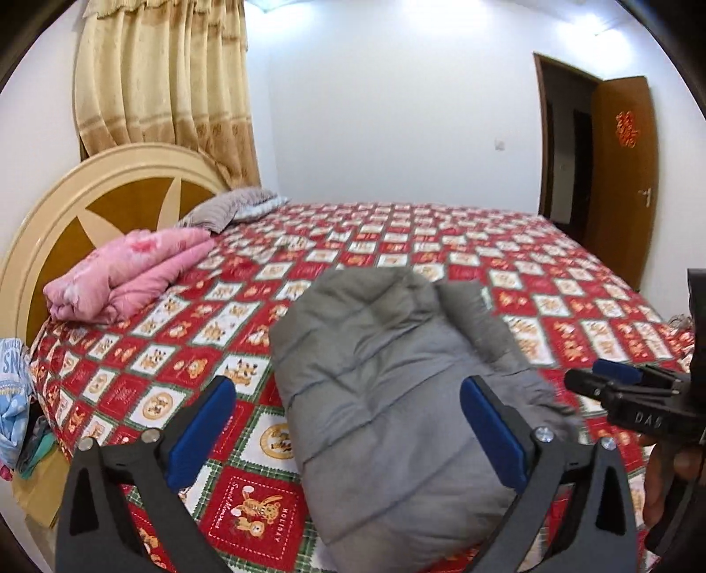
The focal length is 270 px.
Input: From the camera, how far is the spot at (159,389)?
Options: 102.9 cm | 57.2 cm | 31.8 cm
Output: 31.8 cm
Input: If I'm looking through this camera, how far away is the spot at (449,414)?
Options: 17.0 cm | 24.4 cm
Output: 17.0 cm
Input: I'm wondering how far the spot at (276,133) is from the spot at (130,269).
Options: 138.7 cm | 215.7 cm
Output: 215.7 cm
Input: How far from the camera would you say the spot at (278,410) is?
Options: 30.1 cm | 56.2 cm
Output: 30.1 cm
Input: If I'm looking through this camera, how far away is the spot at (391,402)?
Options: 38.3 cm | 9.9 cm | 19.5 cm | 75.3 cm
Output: 19.5 cm
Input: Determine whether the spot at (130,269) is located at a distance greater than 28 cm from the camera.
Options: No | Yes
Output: Yes
